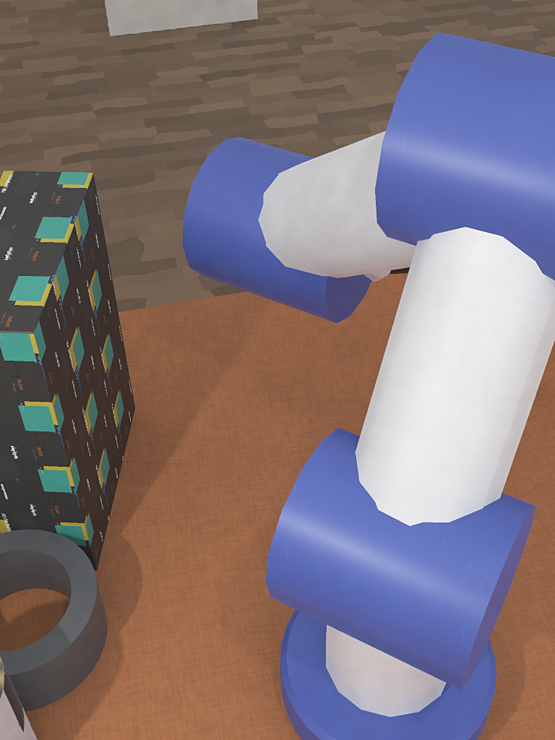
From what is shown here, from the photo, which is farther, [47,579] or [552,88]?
[47,579]

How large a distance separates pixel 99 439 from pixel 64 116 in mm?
2254

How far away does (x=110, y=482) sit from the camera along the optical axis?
2.330 feet

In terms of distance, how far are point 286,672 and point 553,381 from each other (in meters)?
0.372

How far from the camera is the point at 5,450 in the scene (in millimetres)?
588

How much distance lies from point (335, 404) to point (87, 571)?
268mm

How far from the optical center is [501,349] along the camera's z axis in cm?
43.8

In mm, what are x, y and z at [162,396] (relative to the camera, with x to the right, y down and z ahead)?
(-99, 23, 804)

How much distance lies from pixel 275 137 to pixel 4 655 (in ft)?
7.260

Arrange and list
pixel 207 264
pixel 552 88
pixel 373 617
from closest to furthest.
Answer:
pixel 552 88 → pixel 373 617 → pixel 207 264

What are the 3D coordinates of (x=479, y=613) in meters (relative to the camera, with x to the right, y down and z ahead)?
(0.096, 0.115, 0.444)

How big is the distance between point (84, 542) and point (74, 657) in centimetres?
8.7

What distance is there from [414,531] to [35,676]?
270mm

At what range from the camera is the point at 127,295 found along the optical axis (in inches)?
84.21

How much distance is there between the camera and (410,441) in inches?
18.01

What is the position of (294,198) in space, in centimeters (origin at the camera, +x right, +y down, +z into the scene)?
(1.0, -10.6, 57.7)

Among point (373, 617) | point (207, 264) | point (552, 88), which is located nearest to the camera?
point (552, 88)

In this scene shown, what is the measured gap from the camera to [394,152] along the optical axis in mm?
428

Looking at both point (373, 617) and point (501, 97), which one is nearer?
point (501, 97)

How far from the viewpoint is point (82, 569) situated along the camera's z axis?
24.49 inches

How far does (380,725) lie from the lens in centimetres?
55.7

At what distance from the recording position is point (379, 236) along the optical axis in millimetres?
513
